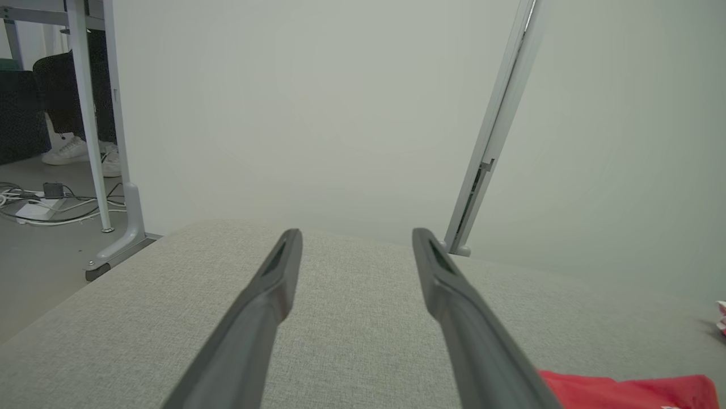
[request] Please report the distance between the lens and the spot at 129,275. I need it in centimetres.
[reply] The camera is 31.4 centimetres from the spot at 129,275.
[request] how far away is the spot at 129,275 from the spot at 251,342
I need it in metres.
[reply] About 0.353 metres.
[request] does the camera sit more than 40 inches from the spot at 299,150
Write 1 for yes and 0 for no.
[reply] 0
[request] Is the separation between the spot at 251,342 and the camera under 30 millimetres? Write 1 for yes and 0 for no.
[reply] 0
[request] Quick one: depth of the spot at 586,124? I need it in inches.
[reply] Somewhere near 26.8 inches.
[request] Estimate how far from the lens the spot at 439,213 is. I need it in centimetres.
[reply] 78.3 centimetres or so.
